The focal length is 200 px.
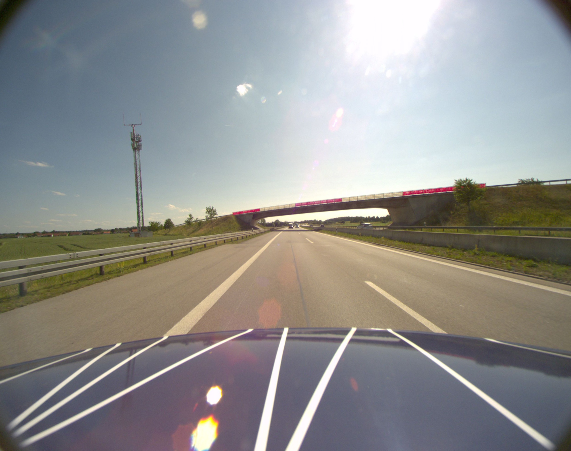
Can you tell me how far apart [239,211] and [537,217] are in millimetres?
68469

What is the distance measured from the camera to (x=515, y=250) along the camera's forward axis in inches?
281

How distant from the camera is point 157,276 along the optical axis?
7008 millimetres

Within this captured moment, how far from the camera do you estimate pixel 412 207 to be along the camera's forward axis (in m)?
44.5

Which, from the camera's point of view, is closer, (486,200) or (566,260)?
(566,260)

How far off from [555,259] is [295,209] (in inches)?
2184

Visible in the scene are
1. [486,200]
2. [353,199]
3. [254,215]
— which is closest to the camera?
[486,200]

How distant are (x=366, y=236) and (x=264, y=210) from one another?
47.5 m

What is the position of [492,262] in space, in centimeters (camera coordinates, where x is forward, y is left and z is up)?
(714, -735, -123)

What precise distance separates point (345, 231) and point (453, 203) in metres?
26.4

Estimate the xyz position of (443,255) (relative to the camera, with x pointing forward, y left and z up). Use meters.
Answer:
(9.10, -7.13, -1.27)

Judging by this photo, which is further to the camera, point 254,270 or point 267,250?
point 267,250

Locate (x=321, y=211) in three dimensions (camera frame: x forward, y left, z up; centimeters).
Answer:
(6316, -1091, 506)

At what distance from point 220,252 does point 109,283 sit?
668cm

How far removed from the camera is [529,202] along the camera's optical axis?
32.1 metres

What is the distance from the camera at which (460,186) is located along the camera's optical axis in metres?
34.0

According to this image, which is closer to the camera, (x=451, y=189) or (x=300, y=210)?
(x=451, y=189)

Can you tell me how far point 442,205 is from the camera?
4165 centimetres

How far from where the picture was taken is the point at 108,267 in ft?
22.1

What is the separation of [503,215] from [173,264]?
4490cm

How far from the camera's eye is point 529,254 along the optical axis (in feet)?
22.0

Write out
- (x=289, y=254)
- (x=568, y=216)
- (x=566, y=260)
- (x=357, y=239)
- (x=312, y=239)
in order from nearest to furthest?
(x=566, y=260) → (x=289, y=254) → (x=357, y=239) → (x=312, y=239) → (x=568, y=216)

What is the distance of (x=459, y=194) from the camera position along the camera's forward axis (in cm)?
3560
